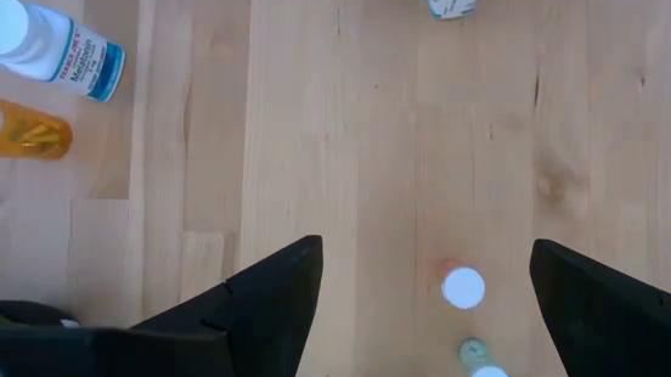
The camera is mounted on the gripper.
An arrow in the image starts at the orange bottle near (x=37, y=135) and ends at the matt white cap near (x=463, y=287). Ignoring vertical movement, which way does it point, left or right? right
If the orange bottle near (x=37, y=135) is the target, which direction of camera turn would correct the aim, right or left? left
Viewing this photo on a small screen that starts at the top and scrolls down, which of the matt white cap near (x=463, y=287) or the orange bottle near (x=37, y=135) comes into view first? the orange bottle
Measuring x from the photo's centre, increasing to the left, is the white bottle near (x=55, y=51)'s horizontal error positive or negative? positive
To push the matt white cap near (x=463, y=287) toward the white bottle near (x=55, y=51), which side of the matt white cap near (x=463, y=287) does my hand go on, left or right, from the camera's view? right
